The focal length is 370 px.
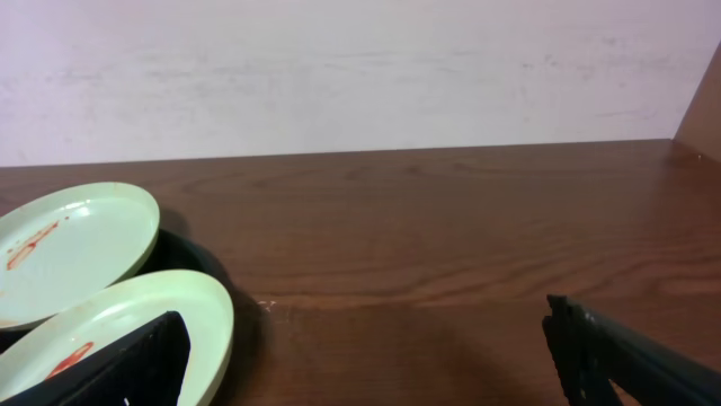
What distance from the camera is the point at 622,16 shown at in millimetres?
540

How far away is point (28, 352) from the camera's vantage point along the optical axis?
0.867ft

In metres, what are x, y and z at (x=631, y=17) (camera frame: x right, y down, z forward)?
(0.409, -0.275, 0.540)

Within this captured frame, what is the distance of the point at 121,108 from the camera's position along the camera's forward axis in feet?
1.91

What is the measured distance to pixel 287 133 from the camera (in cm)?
61.5

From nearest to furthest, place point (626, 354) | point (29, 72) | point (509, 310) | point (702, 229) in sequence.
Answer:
point (626, 354) → point (509, 310) → point (702, 229) → point (29, 72)

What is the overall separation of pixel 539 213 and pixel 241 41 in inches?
18.72

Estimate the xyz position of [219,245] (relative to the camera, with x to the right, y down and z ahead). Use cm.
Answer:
(-15.6, 4.9, 41.3)

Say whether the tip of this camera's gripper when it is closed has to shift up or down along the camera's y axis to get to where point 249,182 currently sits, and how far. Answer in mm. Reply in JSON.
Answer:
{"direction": "up", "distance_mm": 64}

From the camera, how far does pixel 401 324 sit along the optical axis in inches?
12.14

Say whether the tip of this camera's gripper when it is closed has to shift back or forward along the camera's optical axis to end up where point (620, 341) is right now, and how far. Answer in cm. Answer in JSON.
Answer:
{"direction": "back", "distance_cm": 2.5}

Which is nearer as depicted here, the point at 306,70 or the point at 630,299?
the point at 630,299

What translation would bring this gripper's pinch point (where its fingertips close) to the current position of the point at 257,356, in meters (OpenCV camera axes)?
(-0.078, 0.086, 0.189)

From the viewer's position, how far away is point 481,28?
0.54 metres

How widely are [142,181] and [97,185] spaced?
0.15m

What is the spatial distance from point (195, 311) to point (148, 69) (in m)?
0.43

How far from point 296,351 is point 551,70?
1.851 ft

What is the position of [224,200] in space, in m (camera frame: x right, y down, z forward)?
(-0.183, -0.002, 0.505)

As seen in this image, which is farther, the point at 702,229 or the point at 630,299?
the point at 702,229

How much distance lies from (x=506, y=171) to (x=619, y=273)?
23.4 cm

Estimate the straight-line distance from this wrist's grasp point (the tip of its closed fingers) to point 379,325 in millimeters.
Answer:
225

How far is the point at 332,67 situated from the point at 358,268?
0.34 metres

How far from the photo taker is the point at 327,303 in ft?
1.08

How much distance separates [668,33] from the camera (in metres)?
0.56

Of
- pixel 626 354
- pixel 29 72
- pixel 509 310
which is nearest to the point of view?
pixel 626 354

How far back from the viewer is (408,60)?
0.56 metres

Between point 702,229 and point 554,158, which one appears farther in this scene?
point 554,158
